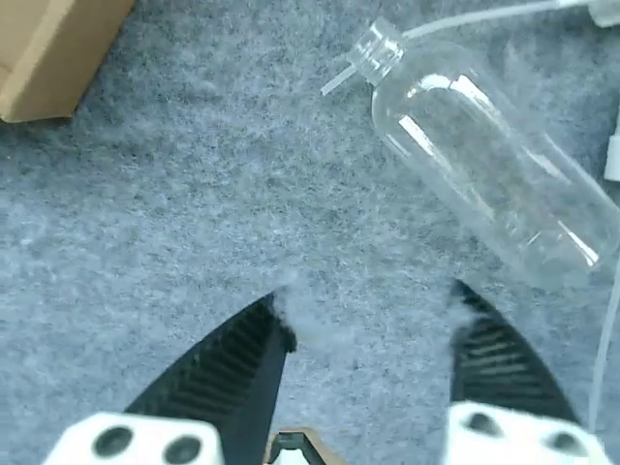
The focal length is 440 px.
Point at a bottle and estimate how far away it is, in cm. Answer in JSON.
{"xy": [444, 115], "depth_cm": 17.4}
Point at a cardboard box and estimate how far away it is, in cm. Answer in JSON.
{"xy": [54, 41], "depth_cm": 14.0}
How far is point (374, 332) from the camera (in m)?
0.199
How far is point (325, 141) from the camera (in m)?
0.178
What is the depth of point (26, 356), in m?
0.205
